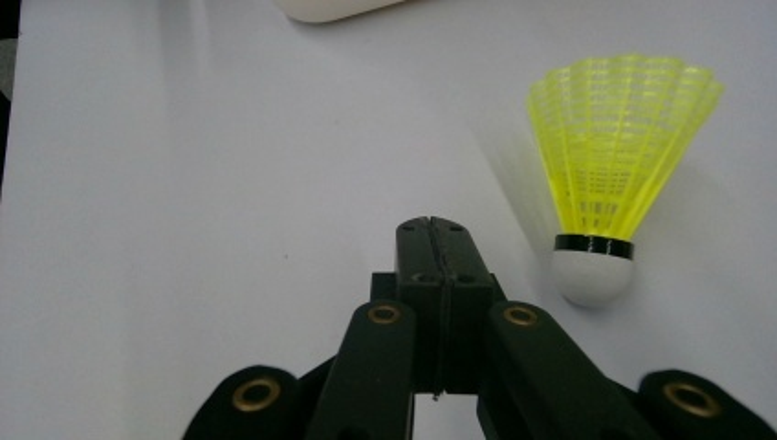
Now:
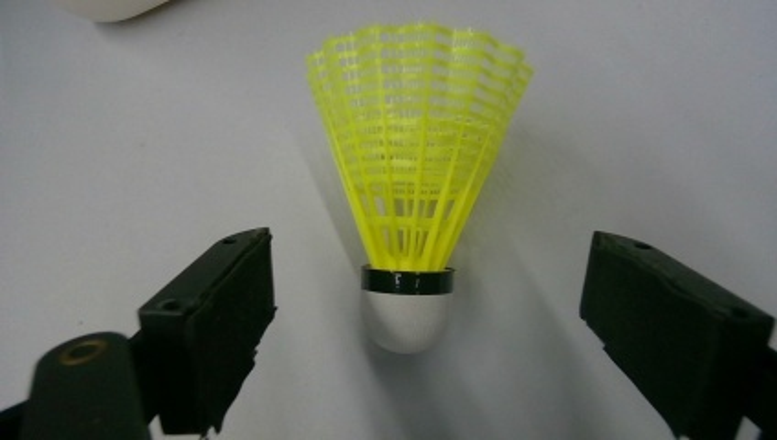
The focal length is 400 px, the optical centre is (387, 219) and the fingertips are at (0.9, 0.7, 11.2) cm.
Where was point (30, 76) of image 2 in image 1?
[233, 57]
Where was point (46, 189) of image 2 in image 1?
[251, 148]
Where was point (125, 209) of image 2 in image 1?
[323, 172]
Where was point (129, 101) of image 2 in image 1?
[323, 87]
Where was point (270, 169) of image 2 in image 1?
[451, 156]
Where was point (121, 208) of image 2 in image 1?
[320, 170]
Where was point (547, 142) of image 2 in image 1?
[684, 165]
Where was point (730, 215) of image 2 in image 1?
out of view
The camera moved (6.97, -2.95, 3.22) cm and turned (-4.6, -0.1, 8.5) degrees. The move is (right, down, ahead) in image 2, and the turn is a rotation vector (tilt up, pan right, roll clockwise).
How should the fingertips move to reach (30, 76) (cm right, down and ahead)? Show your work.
Match in image 1: (233, 57)
Lens distortion: small
Without the rotation = (233, 57) rotated by (4.6, 0.1, -8.5) degrees = (203, 44)
Shift in x = 203 − 30 = 173 px
Pixels from centre = 203 − 387 = -184 px
Depth = (focal length × move right − pixels from centre × move ahead) ÷ shift = (400 × 6.97 − (-184) × 3.22) ÷ 173 = (2788 − (-592.48)) ÷ 173 = 3380.48 ÷ 173 = 19.5 cm
Right of the camera ≈ -17.6 cm
Down from the camera ≈ -7.1 cm
From the fingertips = (right, down, depth) − fingertips = (-17.6, -7.1, 19.5) − (0.9, 0.7, 11.2) = (-18.5, -7.8, 8.3) cm
Between the fingers? no
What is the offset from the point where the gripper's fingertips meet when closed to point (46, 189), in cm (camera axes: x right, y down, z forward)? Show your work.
Match in image 1: (251, 148)
Lens distortion: small
Without the rotation = (251, 148) rotated by (4.6, 0.1, -8.5) degrees = (238, 136)
Shift in x = 238 − 46 = 192 px
Pixels from centre = 238 − 387 = -149 px
Depth = (focal length × move right − pixels from centre × move ahead) ÷ shift = (400 × 6.97 − (-149) × 3.22) ÷ 192 = (2788 − (-479.78)) ÷ 192 = 3267.78 ÷ 192 = 17.0 cm
Right of the camera ≈ -14.7 cm
Down from the camera ≈ -1.3 cm
From the fingertips = (right, down, depth) − fingertips = (-14.7, -1.3, 17.0) − (0.9, 0.7, 11.2) = (-15.6, -2.0, 5.8) cm
Between the fingers? no
